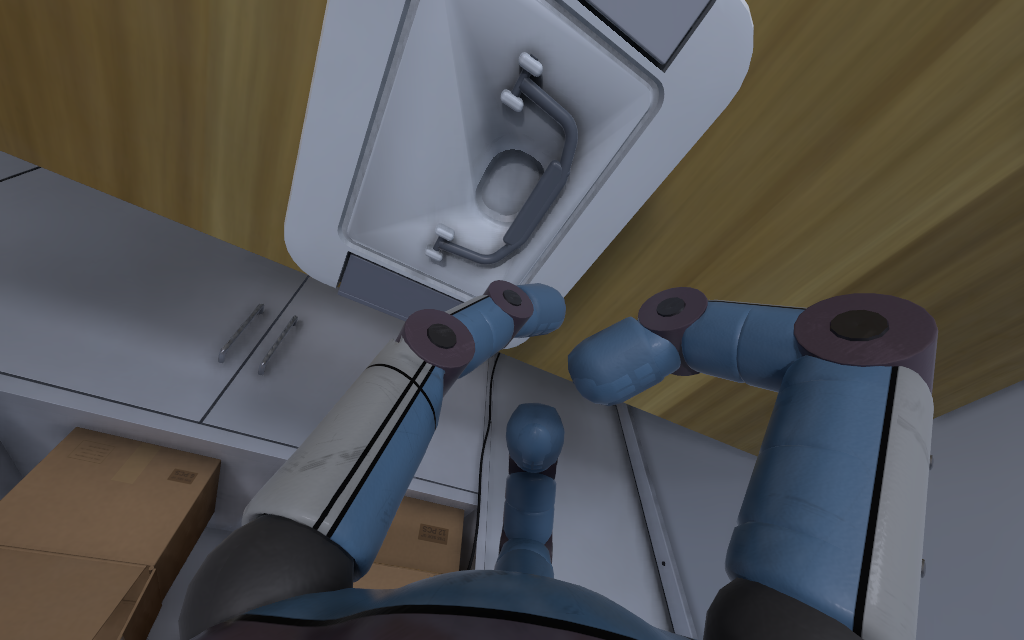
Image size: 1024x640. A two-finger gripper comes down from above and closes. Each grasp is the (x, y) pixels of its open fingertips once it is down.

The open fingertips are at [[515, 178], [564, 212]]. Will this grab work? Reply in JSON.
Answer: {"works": true}

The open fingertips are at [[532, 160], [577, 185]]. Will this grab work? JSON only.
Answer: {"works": true}

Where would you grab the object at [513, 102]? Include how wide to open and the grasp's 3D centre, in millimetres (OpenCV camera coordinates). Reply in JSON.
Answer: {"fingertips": [[507, 189], [560, 219]], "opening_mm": 35, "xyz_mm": [13, -64, 204]}

